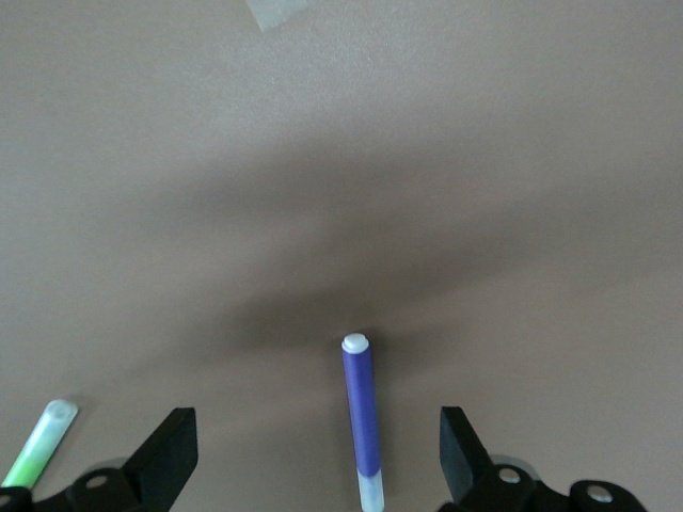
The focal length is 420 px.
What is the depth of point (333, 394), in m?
0.247
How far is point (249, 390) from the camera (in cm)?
24.3
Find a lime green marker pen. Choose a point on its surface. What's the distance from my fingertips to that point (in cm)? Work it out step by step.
Where the fingertips would meet: pixel (318, 416), depth ≈ 16.4 cm
Lime green marker pen: pixel (56, 420), depth ≈ 23.6 cm
Ahead = object depth − fingertip depth = 23.6 − 16.4 = 7.2 cm
Right of the fingertips ≈ -15.6 cm
Down from the fingertips ≈ 3.0 cm
Distance = √(ahead² + right² + down²) = √(7.2² + (-15.6)² + 3.0²) = 17.4 cm
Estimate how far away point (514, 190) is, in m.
0.213
